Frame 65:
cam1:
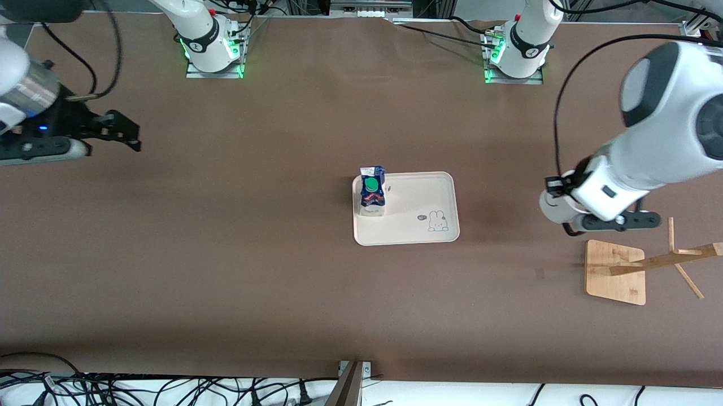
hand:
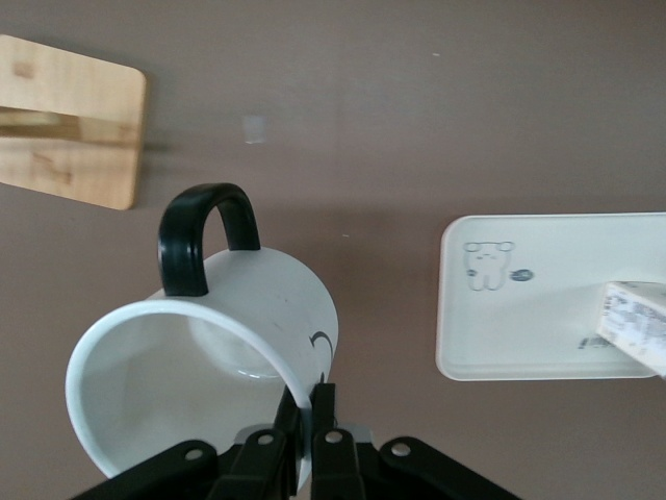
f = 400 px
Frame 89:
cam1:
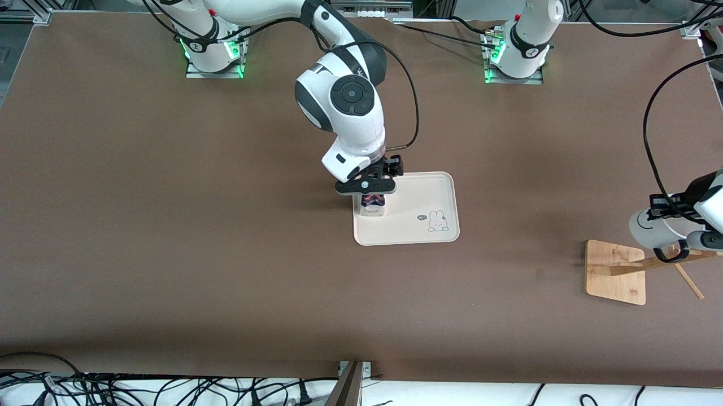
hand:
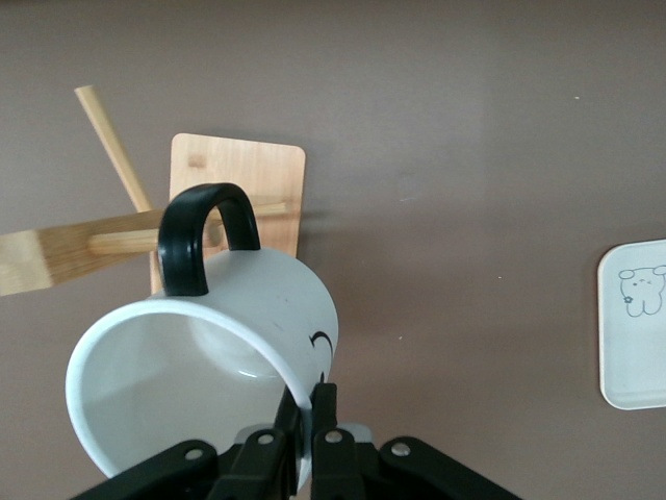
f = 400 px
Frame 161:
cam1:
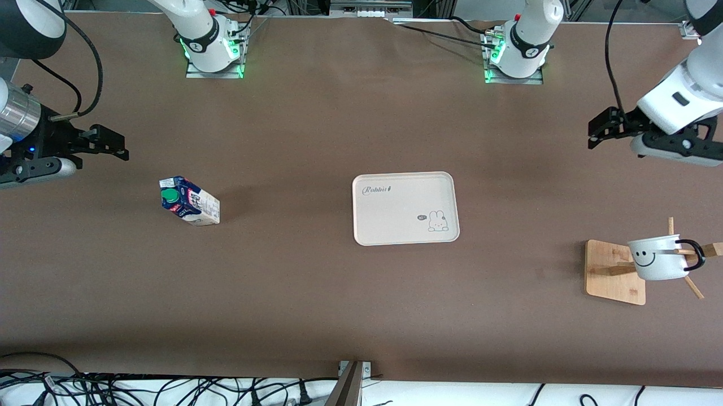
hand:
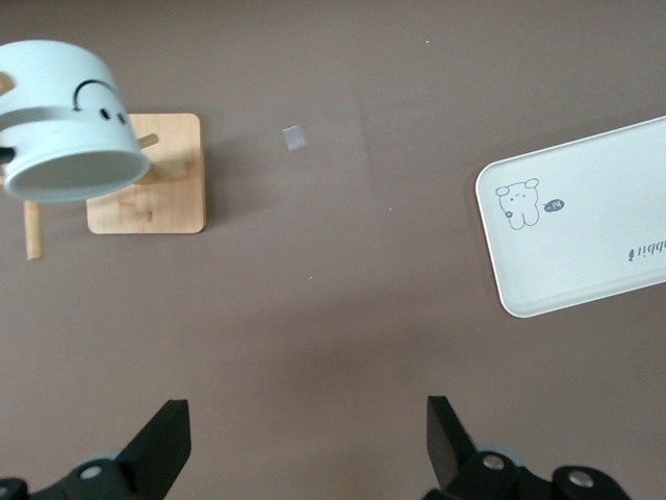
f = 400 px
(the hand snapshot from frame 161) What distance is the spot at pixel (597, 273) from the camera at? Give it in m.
0.556
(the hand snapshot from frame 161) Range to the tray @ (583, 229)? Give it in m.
0.550
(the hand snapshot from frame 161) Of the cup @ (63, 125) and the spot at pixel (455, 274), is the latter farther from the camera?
Yes
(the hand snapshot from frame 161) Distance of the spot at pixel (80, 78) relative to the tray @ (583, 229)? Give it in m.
0.592
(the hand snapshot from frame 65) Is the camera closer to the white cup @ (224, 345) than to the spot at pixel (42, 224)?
Yes
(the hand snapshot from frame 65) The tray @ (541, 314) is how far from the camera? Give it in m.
0.510
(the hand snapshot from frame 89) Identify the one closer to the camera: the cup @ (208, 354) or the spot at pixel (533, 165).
cup @ (208, 354)
